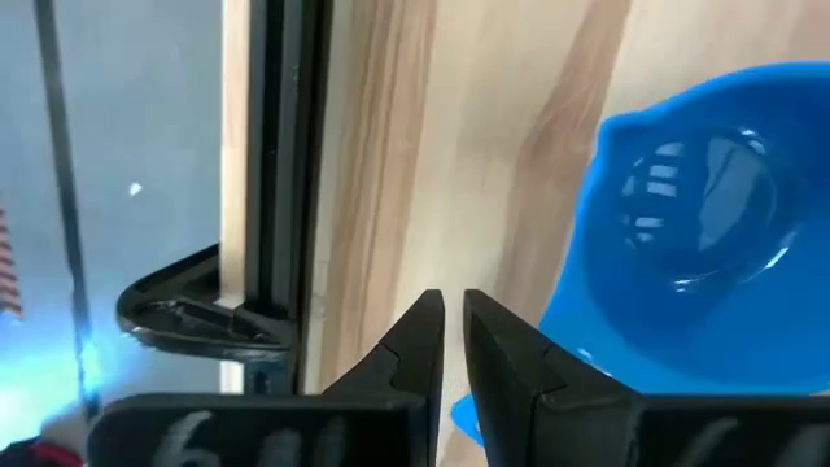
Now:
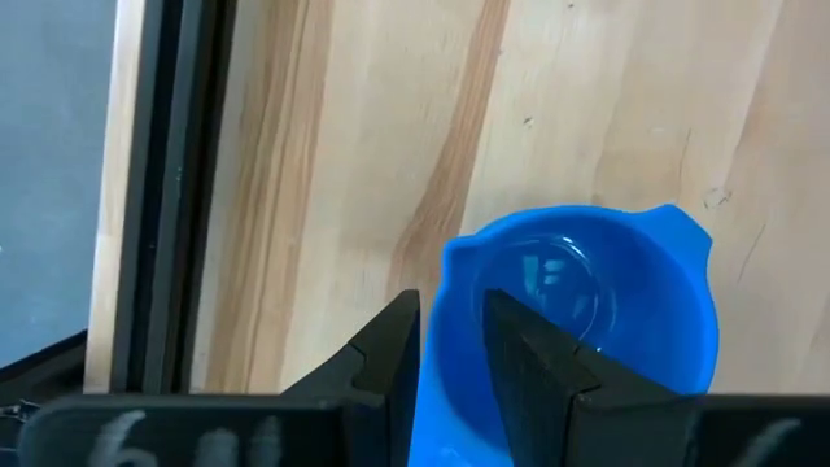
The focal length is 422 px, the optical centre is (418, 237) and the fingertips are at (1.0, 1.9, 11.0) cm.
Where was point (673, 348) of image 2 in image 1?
out of view
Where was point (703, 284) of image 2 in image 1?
out of view
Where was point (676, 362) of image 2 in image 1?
out of view
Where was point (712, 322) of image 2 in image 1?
out of view
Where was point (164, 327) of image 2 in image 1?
[288, 236]
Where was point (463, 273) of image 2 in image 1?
[622, 157]
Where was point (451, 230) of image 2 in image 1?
[589, 123]
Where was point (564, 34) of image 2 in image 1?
out of view
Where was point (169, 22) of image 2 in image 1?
out of view
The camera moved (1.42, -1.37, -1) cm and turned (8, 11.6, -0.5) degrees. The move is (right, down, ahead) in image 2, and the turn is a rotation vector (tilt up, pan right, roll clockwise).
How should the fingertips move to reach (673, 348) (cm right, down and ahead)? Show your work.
Match in image 1: out of view, so can't triangulate
Estimated depth ≈ 11.9 cm
Right of the camera = (x − centre x) × depth ÷ focal length = (673 − 418) × 11.9 ÷ 422 = 7.2 cm
Down from the camera = (y − centre y) × depth ÷ focal length = (348 − 237) × 11.9 ÷ 422 = 3.1 cm
Offset = (right, down, depth) − fingertips = (7.2, 3.1, 11.9) − (1.0, 1.9, 11.0) = (6.2, 1.2, 0.9) cm
Between the fingers? no
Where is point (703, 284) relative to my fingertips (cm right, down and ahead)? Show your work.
Match in image 1: out of view, so can't triangulate
Estimated depth ≈ 10.8 cm
Right of the camera = (x − centre x) × depth ÷ focal length = (703 − 418) × 10.8 ÷ 422 = 7.3 cm
Down from the camera = (y − centre y) × depth ÷ focal length = (284 − 237) × 10.8 ÷ 422 = 1.2 cm
Offset = (right, down, depth) − fingertips = (7.3, 1.2, 10.8) − (1.0, 1.9, 11.0) = (6.3, -0.7, -0.2) cm
Between the fingers? no
